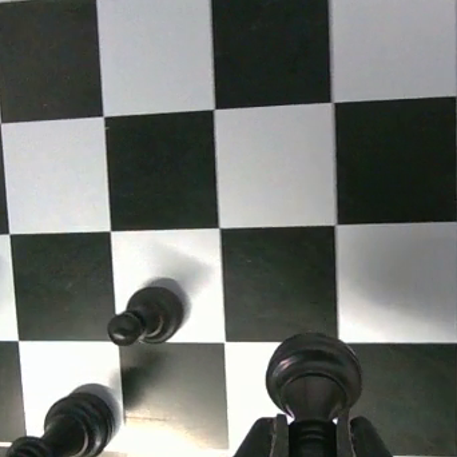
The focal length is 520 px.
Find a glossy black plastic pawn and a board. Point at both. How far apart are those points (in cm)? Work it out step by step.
Glossy black plastic pawn: pixel (151, 318), depth ≈ 13.5 cm
Board: pixel (374, 144), depth ≈ 13.4 cm
Difference across the image ≈ 7.3 cm
Depth difference = 13.5 − 13.4 = 0.1 cm
Straight-line distance = √(difference across the image² + depth difference²) = √(7.3² + 0.1²) = 7.3 cm
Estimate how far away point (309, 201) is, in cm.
13.8
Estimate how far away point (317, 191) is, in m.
0.137
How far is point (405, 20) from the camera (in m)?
0.130
